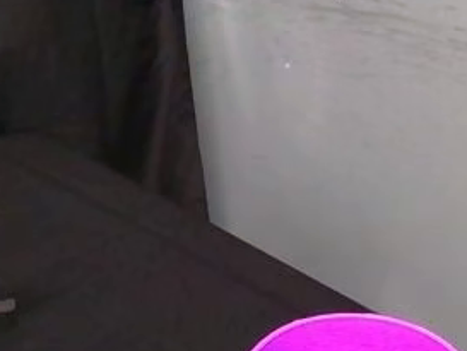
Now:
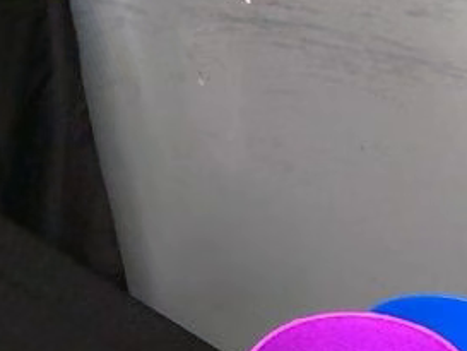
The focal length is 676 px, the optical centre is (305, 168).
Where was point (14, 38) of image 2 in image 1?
[124, 21]
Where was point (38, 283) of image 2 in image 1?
[167, 230]
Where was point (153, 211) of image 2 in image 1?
[232, 183]
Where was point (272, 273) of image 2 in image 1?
[345, 240]
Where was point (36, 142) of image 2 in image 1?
[137, 115]
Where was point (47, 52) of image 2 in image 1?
[150, 34]
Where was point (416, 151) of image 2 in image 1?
out of view
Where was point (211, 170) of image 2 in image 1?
[292, 145]
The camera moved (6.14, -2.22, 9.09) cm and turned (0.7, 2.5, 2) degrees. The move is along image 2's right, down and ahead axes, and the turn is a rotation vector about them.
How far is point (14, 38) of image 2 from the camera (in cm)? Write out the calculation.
Same point in image 1: (124, 21)
Lens distortion: small
Corrected for the turn = (124, 21) rotated by (-0.7, -2.5, -2) degrees = (88, 35)
Shift in x = 88 − 14 = 74 px
Pixels from centre = 88 − 305 = -217 px
Depth = (focal length × move right − pixels from centre × move ahead) ÷ shift = (676 × 6.14 − (-217) × 9.09) ÷ 74 = (4150.64 − (-1972.53)) ÷ 74 = 6123.17 ÷ 74 = 82.7 cm
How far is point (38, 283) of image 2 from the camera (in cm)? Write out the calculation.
Same point in image 1: (167, 230)
Lens distortion: small
Corrected for the turn = (167, 230) rotated by (-0.7, -2.5, -2) degrees = (138, 244)
Shift in x = 138 − 38 = 100 px
Pixels from centre = 138 − 305 = -167 px
Depth = (focal length × move right − pixels from centre × move ahead) ÷ shift = (676 × 6.14 − (-167) × 9.09) ÷ 100 = (4150.64 − (-1518.03)) ÷ 100 = 5668.67 ÷ 100 = 56.7 cm
